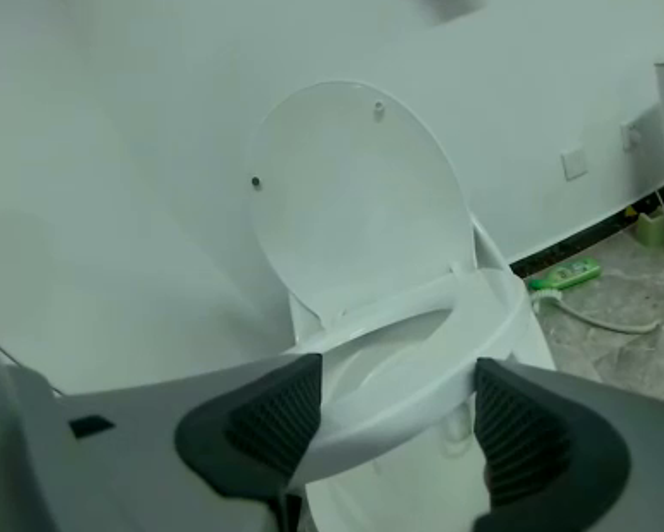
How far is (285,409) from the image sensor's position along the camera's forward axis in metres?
0.08

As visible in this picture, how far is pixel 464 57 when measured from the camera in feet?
1.50

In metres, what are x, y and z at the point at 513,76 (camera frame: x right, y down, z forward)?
(0.443, -0.490, 0.446)

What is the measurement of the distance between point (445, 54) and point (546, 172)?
459mm

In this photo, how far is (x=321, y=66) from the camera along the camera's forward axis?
557 millimetres

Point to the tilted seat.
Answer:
[410, 364]

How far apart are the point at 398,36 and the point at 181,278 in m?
0.98

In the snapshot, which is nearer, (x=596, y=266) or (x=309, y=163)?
(x=309, y=163)

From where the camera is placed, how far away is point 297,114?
0.39 metres

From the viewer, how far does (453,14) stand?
40.4cm

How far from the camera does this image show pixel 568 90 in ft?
1.35

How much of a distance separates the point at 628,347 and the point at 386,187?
0.75 m

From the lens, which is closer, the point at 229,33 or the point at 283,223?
the point at 283,223

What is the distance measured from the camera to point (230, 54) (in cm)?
58.0

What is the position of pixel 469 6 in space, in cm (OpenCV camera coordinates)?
(29.0, -63.1, 38.0)

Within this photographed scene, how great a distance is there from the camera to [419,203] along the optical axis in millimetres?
383

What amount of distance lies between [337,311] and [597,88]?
0.93 meters

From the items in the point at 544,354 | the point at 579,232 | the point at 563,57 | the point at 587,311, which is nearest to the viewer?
the point at 544,354
